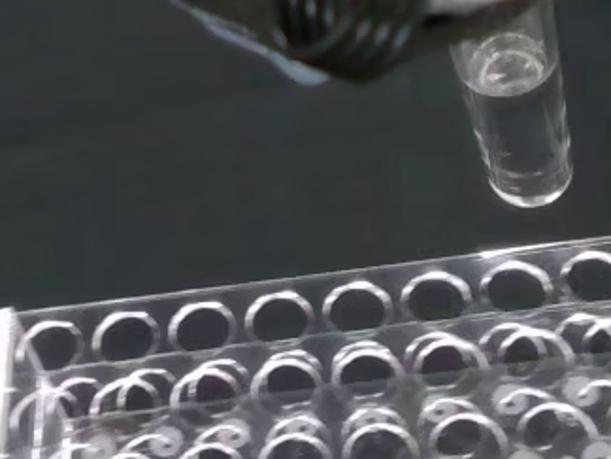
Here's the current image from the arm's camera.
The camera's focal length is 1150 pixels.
Estimate the true distance between the spot at (61, 325) and the spot at (123, 8). [inches] Just the number.

9.4

Is the spot at (263, 152) at less than 30 inches from the camera?

yes

Estimate the distance that separates the spot at (29, 450) and the spot at (263, 152). [inches] Just the number.

7.1

How do the spot at (61, 325) and the spot at (215, 101) compare, which is closer to the camera?

spot at (61, 325)

How far back from the lens is the spot at (227, 193) (inches)? Just the number.

18.7

